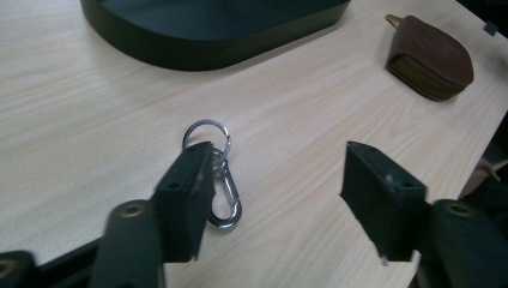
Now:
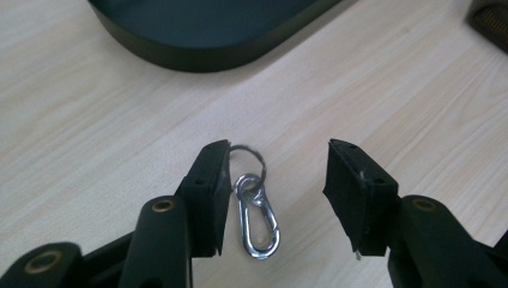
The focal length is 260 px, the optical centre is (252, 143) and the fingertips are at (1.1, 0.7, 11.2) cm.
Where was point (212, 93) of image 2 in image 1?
[184, 85]
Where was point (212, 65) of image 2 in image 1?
[186, 63]
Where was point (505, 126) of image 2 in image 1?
[427, 140]
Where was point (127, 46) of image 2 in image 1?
[109, 40]
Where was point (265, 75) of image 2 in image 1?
[231, 79]
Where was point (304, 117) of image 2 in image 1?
[265, 113]
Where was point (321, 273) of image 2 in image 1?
[283, 251]
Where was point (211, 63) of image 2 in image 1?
[185, 58]
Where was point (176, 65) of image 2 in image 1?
[154, 58]
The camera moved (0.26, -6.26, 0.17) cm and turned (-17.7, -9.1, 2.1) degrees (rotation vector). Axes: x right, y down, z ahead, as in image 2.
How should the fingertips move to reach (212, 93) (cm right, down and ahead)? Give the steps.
In image 1: (184, 85)
Lens distortion: small
Corrected for the turn = (184, 85) rotated by (17.7, 9.1, -2.1) degrees = (217, -3)
Parallax in y = -3 - 93 = -96 px
Pixels from centre = -3 - 143 = -146 px
Depth = (focal length * move down - pixels from centre * move ahead) / parallax = (260 * (-6.26) - (-146) * 0.17) / (-96) = (-1627.6 - (-24.82)) / (-96) = -1602.78 / (-96) = 16.7 cm
Right of the camera = (x - centre x) * depth / focal length = (212 - 252) * 16.7 / 260 = -2.6 cm
Down from the camera = (y - centre y) * depth / focal length = (93 - 143) * 16.7 / 260 = -3.2 cm
Offset = (right, down, depth) - fingertips = (-2.6, -3.2, 16.7) - (1.1, 0.7, 11.2) = (-3.7, -3.9, 5.5) cm
Between the fingers? no
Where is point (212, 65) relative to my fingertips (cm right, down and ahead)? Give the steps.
In image 1: (186, 63)
Lens distortion: small
Corrected for the turn = (186, 63) rotated by (17.7, 9.1, -2.1) degrees = (217, -31)
Parallax in y = -31 - 65 = -96 px
Pixels from centre = -31 - 143 = -174 px
Depth = (focal length * move down - pixels from centre * move ahead) / parallax = (260 * (-6.26) - (-174) * 0.17) / (-96) = (-1627.6 - (-29.58)) / (-96) = -1598.02 / (-96) = 16.6 cm
Right of the camera = (x - centre x) * depth / focal length = (212 - 252) * 16.6 / 260 = -2.6 cm
Down from the camera = (y - centre y) * depth / focal length = (65 - 143) * 16.6 / 260 = -5.0 cm
Offset = (right, down, depth) - fingertips = (-2.6, -5.0, 16.6) - (1.1, 0.7, 11.2) = (-3.7, -5.7, 5.4) cm
Between the fingers? no
